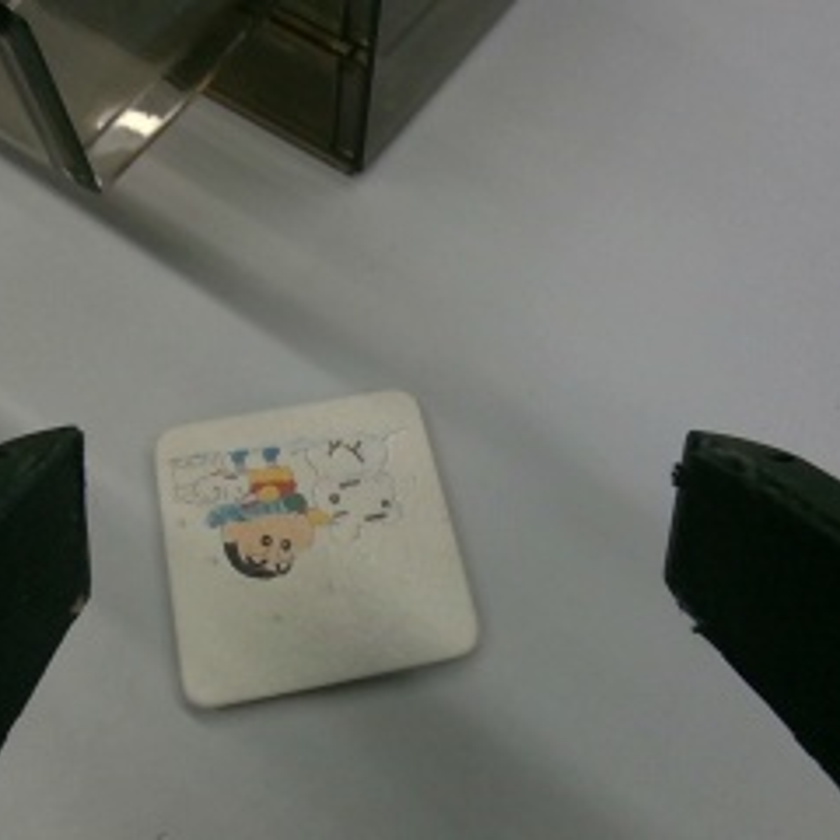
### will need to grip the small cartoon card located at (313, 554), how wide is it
5.8 cm.

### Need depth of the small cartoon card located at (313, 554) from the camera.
15.4 cm.

